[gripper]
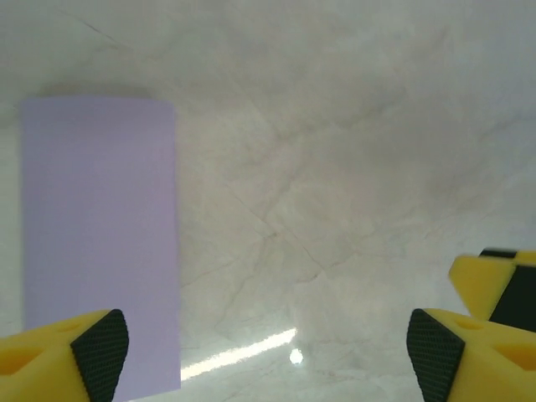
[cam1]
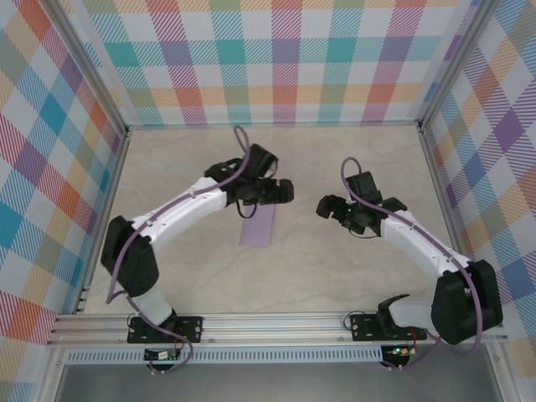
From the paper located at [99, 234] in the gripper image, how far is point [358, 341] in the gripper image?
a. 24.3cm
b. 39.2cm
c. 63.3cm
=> a
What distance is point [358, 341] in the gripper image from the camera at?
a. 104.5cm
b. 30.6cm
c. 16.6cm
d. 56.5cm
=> b
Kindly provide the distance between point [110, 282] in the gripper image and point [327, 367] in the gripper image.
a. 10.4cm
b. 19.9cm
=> b
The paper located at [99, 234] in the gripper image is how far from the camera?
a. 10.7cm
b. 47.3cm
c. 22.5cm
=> c
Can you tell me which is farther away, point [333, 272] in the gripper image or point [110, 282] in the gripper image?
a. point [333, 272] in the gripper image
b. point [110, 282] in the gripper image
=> a
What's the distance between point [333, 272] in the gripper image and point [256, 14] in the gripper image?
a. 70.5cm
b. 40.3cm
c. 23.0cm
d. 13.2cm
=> c
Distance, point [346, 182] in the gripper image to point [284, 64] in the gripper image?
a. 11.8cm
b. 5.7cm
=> a
